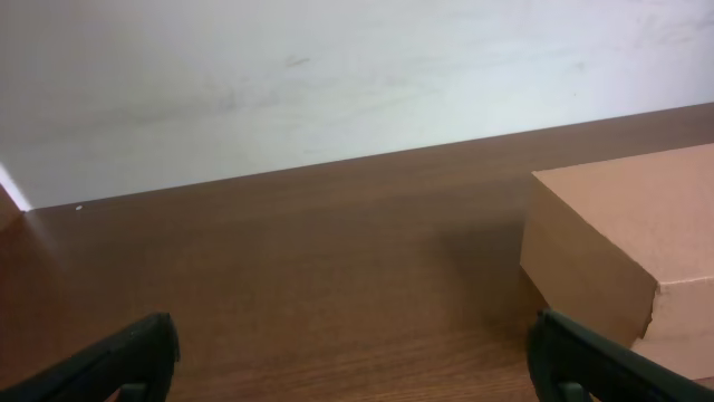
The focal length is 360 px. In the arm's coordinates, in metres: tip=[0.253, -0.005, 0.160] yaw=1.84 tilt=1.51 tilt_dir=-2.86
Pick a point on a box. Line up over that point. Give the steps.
Box: at (618, 250)
Spot straight below the gripper: below the picture
Error right in the picture ≈ 0.144 m
Error up in the picture ≈ 0.102 m
Picture right, in the arm's axes = (cos(yaw), sin(yaw)) = (cos(1.84), sin(1.84)) = (-0.266, 0.964)
Picture up, in the arm's axes = (-sin(yaw), cos(yaw)) = (-0.964, -0.266)
Move = error right · picture right + error up · picture up = 0.144 · (-0.266, 0.964) + 0.102 · (-0.964, -0.266) = (-0.137, 0.112) m
New position = tip + move = (0.253, -0.005) + (-0.137, 0.112) = (0.116, 0.107) m
Length of the move = √((-0.137)² + 0.112²) = 0.177 m
Already lined up (within 0.02 m)? 0.177 ≥ 0.02, so no
